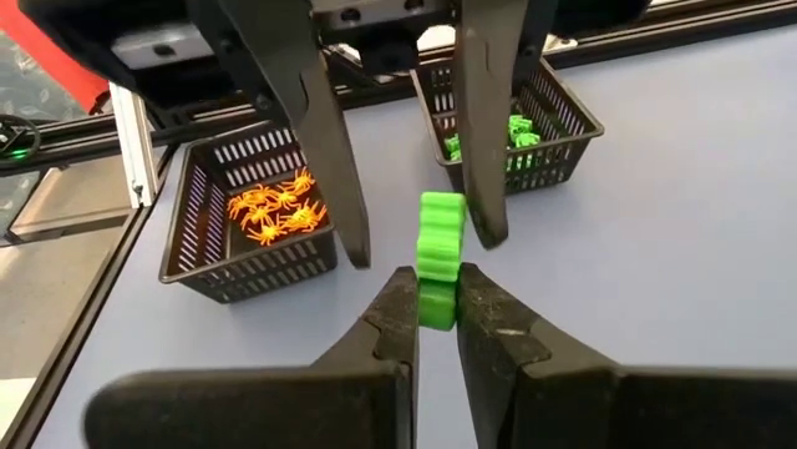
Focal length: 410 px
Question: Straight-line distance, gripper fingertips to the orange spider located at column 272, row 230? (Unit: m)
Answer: My estimate: 0.240 metres.

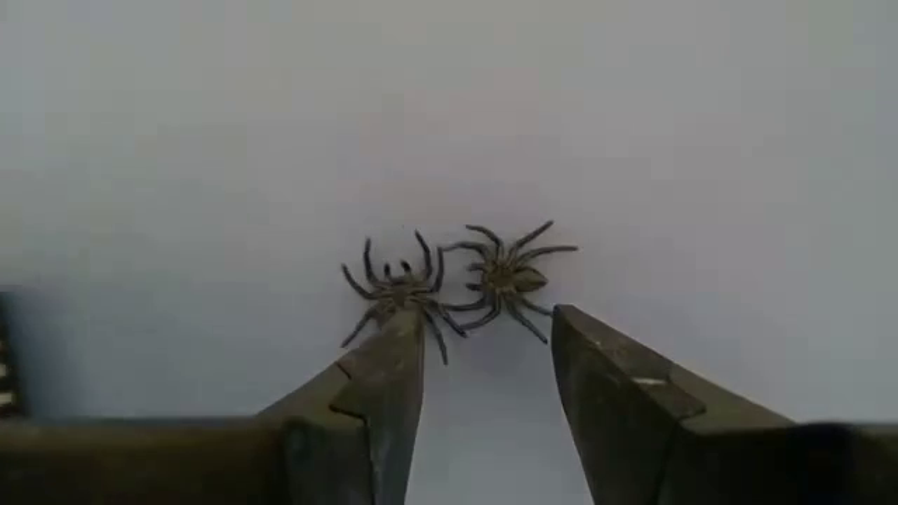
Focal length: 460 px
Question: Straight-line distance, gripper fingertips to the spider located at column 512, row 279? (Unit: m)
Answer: My estimate: 0.014 metres.

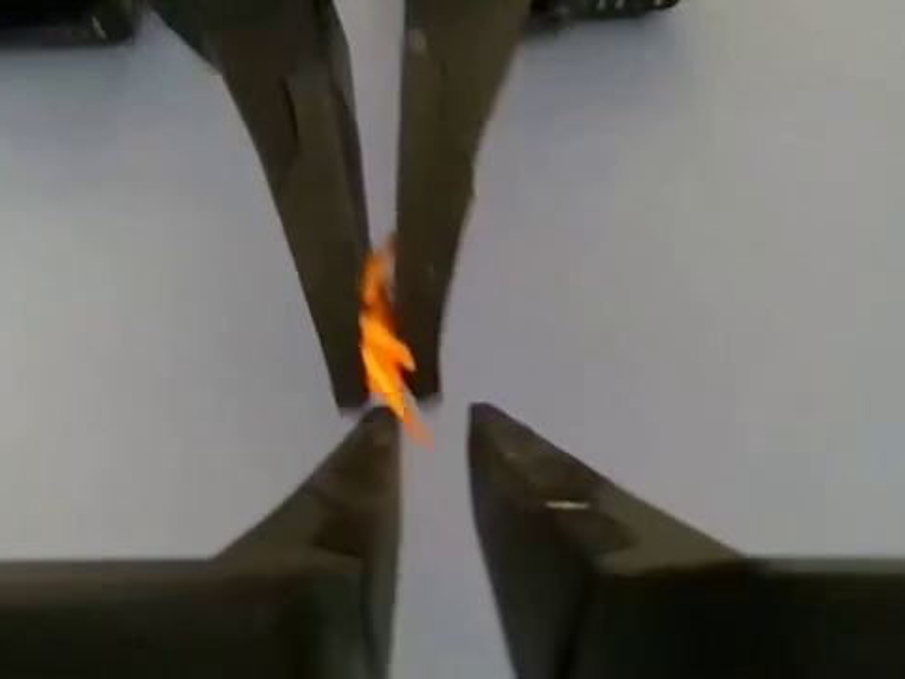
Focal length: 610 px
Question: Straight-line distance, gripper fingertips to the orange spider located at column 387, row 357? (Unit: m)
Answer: My estimate: 0.019 metres.

